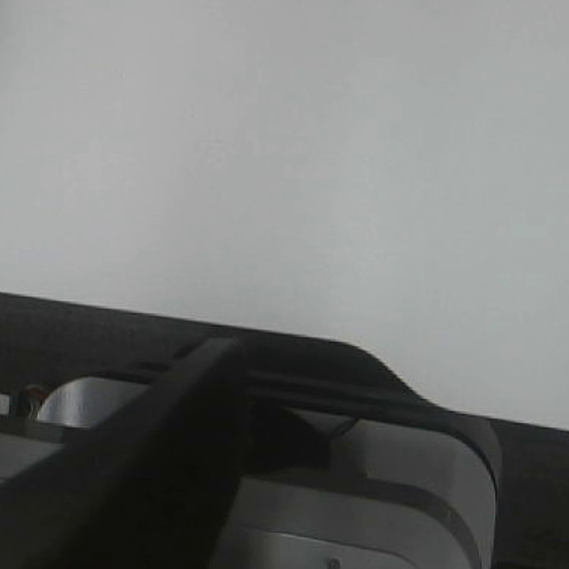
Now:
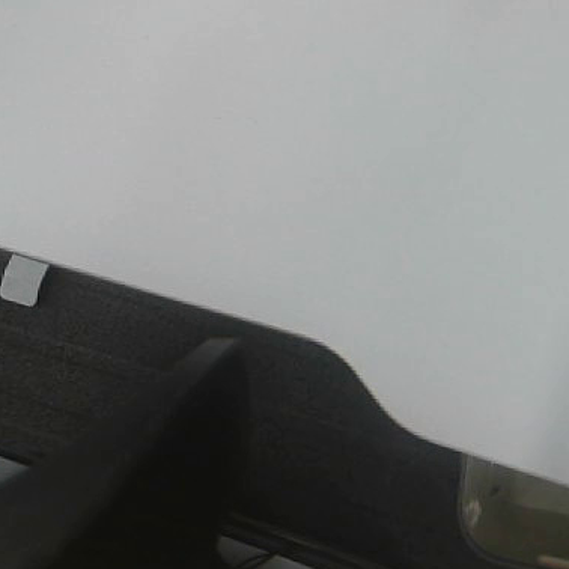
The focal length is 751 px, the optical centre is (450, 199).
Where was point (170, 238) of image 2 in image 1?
[195, 268]
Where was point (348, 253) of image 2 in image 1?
[355, 260]
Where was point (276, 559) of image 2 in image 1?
[361, 423]
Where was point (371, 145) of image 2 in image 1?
[355, 152]
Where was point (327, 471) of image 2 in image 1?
hidden
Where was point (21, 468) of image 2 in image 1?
[126, 383]
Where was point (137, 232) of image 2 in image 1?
[164, 267]
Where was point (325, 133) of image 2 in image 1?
[311, 146]
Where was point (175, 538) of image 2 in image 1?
on the gripper
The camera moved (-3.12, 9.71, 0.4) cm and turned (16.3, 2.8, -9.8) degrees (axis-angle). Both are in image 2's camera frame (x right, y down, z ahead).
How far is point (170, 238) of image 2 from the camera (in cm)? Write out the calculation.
Same point in image 1: (195, 268)
Lens distortion: small
With the camera's turn undone = (195, 268) rotated by (-16.3, -2.8, 9.8) degrees = (108, 445)
Parallax in y = 445 - 238 = 207 px
Pixels from centre = 445 - 199 = 246 px
Depth = (focal length * move down - pixels from centre * move ahead) / parallax = (751 * 9.71 - 246 * 0.4) / 207 = (7292.21 - 98.4) / 207 = 7193.81 / 207 = 34.8 cm
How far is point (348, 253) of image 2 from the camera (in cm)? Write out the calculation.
Same point in image 1: (355, 260)
Lens distortion: small
With the camera's turn undone = (355, 260) rotated by (-16.3, -2.8, 9.8) degrees = (281, 464)
Parallax in y = 464 - 253 = 211 px
Pixels from centre = 464 - 199 = 265 px
Depth = (focal length * move down - pixels from centre * move ahead) / parallax = (751 * 9.71 - 265 * 0.4) / 211 = (7292.21 - 106) / 211 = 7186.21 / 211 = 34.1 cm
